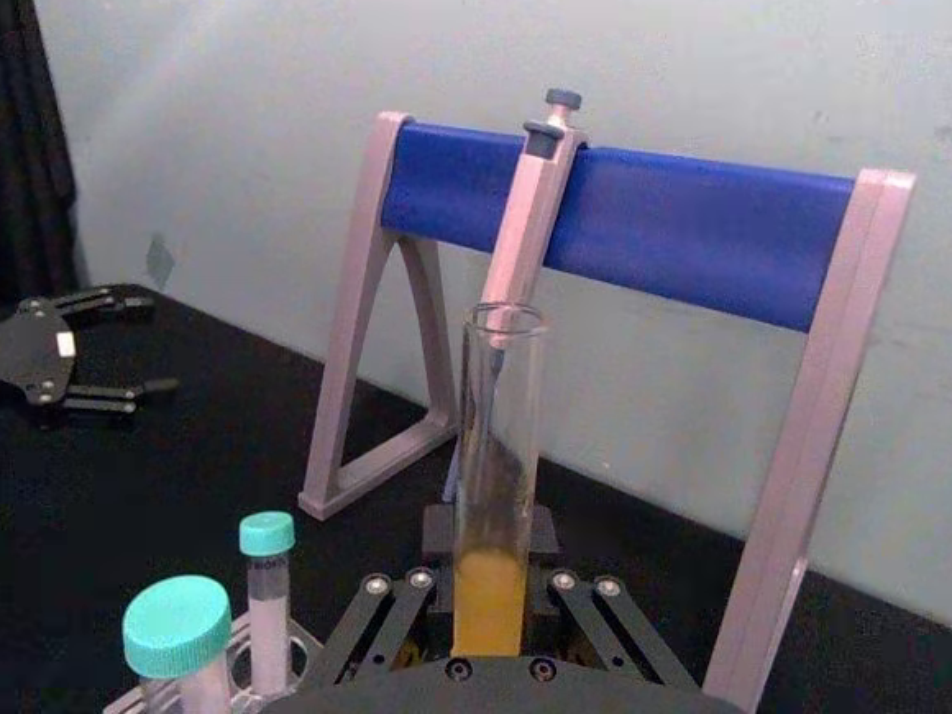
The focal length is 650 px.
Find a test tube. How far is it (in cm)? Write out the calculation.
Location: (178, 619)
Endpoints: (125, 645), (227, 645)
Size in the image = 227 - 125 = 102 px
Real size ≈ 3.2 cm
Depth = focal length × real size / size in the image = 650 × 3.2 / 102 = 20.4 cm
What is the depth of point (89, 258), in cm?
96.1
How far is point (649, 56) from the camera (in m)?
0.41
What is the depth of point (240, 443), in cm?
53.8
